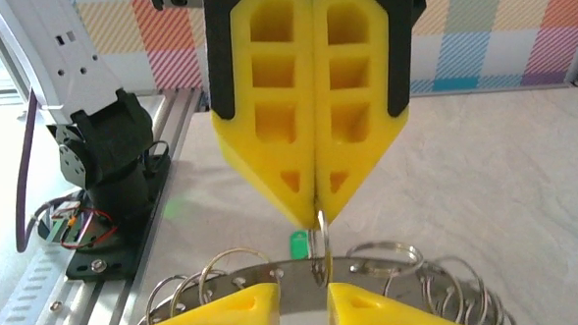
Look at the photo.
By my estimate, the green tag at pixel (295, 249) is 40.4 cm from the camera.
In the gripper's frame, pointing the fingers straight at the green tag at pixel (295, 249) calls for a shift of 0.4 cm left and 19.2 cm down.
